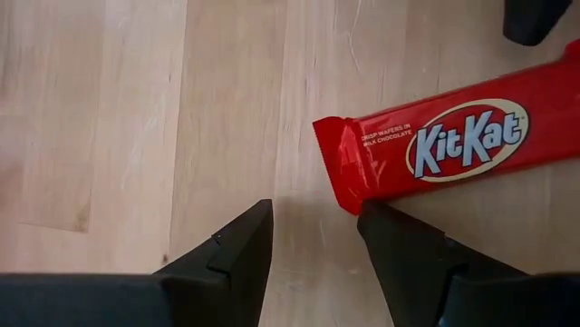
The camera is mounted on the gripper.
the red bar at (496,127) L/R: right
